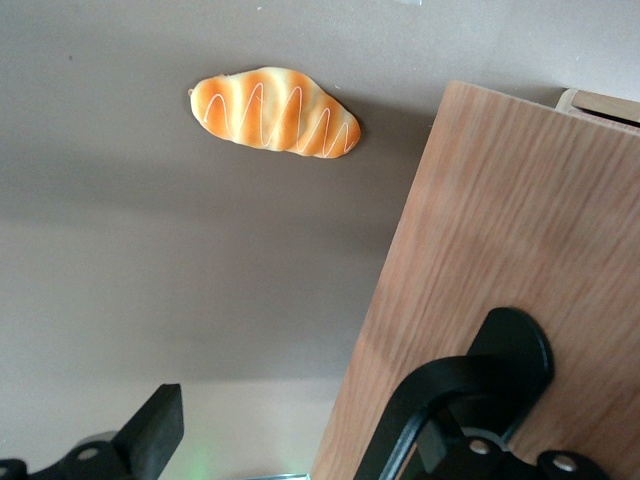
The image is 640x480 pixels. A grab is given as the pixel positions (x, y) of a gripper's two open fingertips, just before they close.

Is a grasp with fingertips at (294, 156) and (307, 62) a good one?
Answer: Yes

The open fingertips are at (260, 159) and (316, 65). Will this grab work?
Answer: Yes

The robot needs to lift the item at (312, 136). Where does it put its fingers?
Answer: [[272, 158], [291, 53]]

